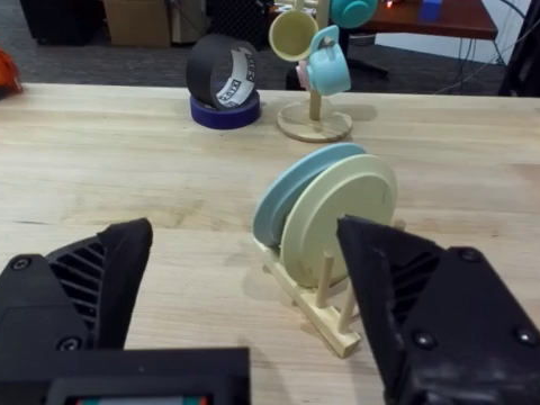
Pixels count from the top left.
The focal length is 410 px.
Q: Find the pale wooden dish rack and give the pixel. If something is missing from the image, reply "null".
A: (322,303)
